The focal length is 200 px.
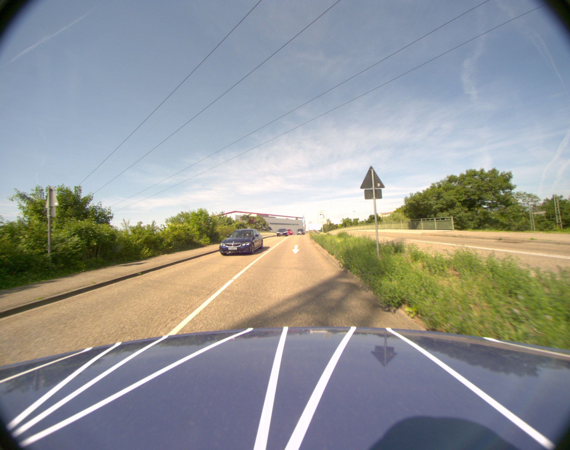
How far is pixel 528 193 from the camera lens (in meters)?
52.9

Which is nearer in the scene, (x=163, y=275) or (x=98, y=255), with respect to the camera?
(x=163, y=275)

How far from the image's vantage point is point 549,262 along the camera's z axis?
17.7 ft

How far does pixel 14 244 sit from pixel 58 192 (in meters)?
12.0

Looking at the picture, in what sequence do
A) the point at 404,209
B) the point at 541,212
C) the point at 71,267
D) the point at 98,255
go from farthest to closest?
the point at 541,212 > the point at 404,209 > the point at 98,255 > the point at 71,267

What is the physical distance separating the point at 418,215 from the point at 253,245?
2130 centimetres

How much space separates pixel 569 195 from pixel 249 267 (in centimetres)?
9630

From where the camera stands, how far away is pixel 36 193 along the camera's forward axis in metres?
15.0

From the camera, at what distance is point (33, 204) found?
14.8m

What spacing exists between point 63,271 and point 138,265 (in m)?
2.25

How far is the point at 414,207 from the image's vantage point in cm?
2232

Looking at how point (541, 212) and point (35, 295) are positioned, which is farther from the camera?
point (541, 212)

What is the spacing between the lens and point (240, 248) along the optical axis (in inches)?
420

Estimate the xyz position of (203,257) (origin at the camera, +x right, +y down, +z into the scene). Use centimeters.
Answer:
(-465, 171, 1131)

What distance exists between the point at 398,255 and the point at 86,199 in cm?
2285

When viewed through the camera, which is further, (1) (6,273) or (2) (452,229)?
(2) (452,229)

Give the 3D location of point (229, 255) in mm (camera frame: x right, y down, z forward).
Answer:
(-3377, 1687, 12032)

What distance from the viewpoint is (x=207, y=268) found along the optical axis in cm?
812

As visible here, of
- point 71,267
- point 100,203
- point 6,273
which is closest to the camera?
point 6,273

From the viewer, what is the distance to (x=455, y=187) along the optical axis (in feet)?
68.8

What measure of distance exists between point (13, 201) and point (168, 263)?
49.6ft

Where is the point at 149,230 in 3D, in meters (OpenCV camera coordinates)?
(-8.27, 0.21, 12.12)

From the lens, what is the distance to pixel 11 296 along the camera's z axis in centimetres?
515
